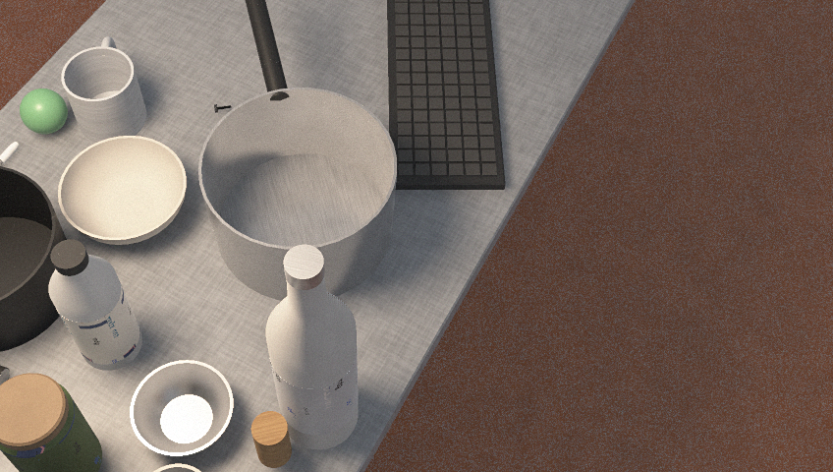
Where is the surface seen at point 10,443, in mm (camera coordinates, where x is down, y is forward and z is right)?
(173, 853, -337)

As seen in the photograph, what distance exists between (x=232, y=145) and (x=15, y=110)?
0.960 feet

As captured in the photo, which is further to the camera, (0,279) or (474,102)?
(474,102)

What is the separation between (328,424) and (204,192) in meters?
0.261

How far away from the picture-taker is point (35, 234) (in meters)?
1.111

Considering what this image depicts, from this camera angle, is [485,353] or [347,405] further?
[485,353]

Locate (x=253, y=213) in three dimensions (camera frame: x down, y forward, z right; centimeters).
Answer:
(-2.4, 113.6, -18.0)

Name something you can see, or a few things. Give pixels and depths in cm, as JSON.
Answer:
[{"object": "mug", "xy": [101, 82], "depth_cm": 120.0}, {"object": "cylinder", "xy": [271, 439], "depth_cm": 94.0}]

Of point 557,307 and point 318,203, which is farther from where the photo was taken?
point 557,307

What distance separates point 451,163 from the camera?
3.826 ft

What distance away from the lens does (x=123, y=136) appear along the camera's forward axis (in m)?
1.132

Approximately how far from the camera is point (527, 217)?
2.064 m

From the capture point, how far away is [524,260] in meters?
2.012

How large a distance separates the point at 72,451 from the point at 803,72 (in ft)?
6.226

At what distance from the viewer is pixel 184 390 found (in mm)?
1021

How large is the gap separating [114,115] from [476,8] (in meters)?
0.464

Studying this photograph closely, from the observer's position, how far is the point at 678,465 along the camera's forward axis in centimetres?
180.6

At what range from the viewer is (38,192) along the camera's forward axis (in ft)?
3.419
